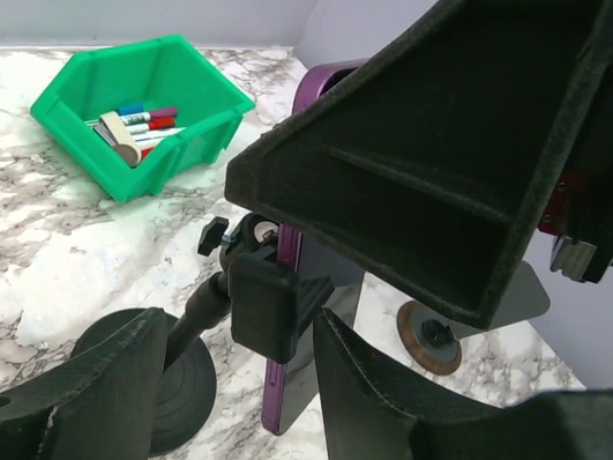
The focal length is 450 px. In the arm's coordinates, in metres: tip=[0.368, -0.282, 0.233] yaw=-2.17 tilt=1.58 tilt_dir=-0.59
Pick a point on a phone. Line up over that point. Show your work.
Phone: at (291, 383)
Spot straight below the gripper: (239, 318)
Gap right in the picture ≈ 0.034 m
Gap up in the picture ≈ -0.004 m
Picture right, in the arm's axes = (cos(yaw), sin(yaw)) = (cos(-2.17), sin(-2.17)) = (-0.564, -0.826)
Picture up, in the arm's axes = (-sin(yaw), cos(yaw)) = (0.826, -0.564)
Move = gap right × picture right + gap up × picture up = 0.034 × (-0.564, -0.826) + (-0.004) × (0.826, -0.564) = (-0.022, -0.026) m
Target = tip + move = (0.368, -0.282) + (-0.022, -0.026) = (0.346, -0.308) m
Distance to move = √((-0.022)² + (-0.026)²) = 0.034 m
Lined up before the move (within 0.02 m)? 0.034 ≥ 0.02, so no
